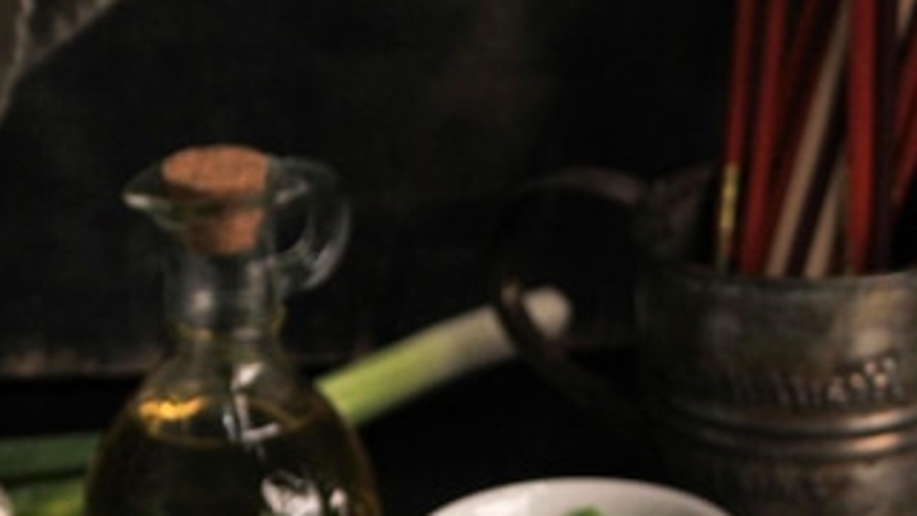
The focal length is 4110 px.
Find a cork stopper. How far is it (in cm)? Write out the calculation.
Position in the image: (219, 196)
Opposite edges: (202, 144), (239, 253)
Size in pixels = √((239 - 202)² + (253 - 144)²) = 115 px
Actual size ≈ 3.1 cm
Depth = focal length × actual size / size in pixels = 4110 × 3.1 / 115 = 110.8 cm
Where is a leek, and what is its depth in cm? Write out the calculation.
Position in the image: (348, 385)
Opposite edges: (4, 488), (565, 316)
Size in pixels = √((565 - 4)² + (488 - 316)²) = 587 px
Actual size ≈ 18.1 cm
Depth = focal length × actual size / size in pixels = 4110 × 18.1 / 587 = 126.7 cm
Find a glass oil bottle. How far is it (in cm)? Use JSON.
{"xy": [230, 428], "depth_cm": 113.4}
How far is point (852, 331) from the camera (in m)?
1.14
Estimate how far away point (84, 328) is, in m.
1.34
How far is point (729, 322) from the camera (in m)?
1.15
